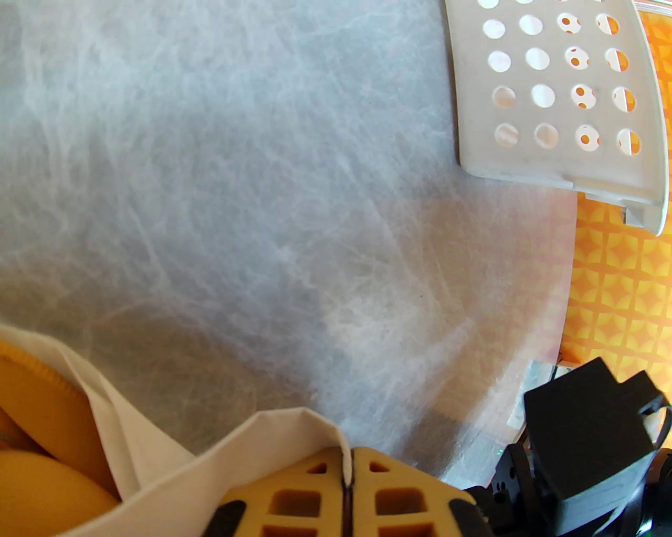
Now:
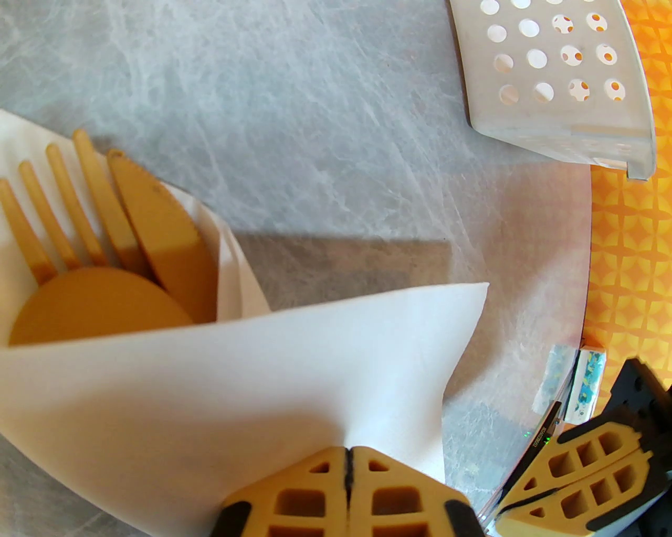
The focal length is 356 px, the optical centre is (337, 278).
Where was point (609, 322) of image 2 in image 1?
[587, 339]
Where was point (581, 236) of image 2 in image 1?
[564, 256]
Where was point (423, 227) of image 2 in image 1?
[399, 288]
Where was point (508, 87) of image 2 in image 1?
[507, 126]
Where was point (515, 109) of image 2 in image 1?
[512, 152]
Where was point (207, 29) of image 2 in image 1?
[142, 75]
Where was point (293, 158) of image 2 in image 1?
[248, 236]
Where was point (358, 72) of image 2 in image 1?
[333, 116]
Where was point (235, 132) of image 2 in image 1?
[176, 213]
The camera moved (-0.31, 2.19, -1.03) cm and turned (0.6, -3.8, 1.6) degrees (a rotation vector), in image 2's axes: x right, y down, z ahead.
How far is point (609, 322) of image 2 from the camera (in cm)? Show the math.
Match in image 1: (587, 339)
Lens distortion: too large to triangulate
Estimated depth ~ 50.4 cm
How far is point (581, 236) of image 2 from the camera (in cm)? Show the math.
Match in image 1: (564, 256)
Lens distortion: too large to triangulate
Estimated depth ~ 37.1 cm
